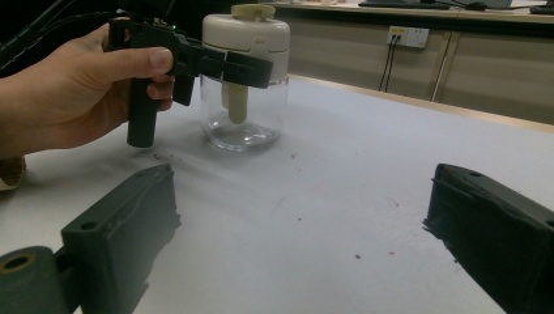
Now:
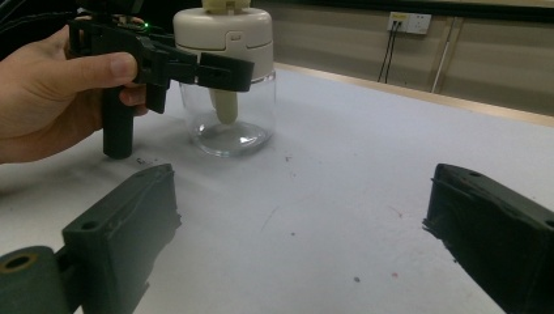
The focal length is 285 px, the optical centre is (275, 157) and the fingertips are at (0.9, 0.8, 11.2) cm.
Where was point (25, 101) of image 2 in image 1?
[69, 89]
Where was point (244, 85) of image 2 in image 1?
[264, 82]
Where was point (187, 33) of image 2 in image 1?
[216, 34]
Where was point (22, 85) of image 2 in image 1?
[68, 74]
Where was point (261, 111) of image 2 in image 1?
[270, 114]
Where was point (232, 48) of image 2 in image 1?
[255, 50]
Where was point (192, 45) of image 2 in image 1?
[220, 44]
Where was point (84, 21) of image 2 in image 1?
[123, 20]
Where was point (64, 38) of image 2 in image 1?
[102, 35]
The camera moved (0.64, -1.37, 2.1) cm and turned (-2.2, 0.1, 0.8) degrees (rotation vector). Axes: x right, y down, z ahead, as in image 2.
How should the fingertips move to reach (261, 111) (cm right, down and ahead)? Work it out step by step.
In image 1: (270, 114)
Lens distortion: small, but there's too little parallax to triangulate reliably
Estimated depth ≈ 24.8 cm
Right of the camera = (x - centre x) × depth / focal length = (261 - 275) × 24.8 / 285 = -1.2 cm
Down from the camera = (y - centre y) × depth / focal length = (111 - 157) × 24.8 / 285 = -4.0 cm
Offset = (right, down, depth) - fingertips = (-1.2, -4.0, 24.8) - (0.9, 0.8, 11.2) = (-2.1, -4.8, 13.6) cm
Is that point where the fingertips would close? no
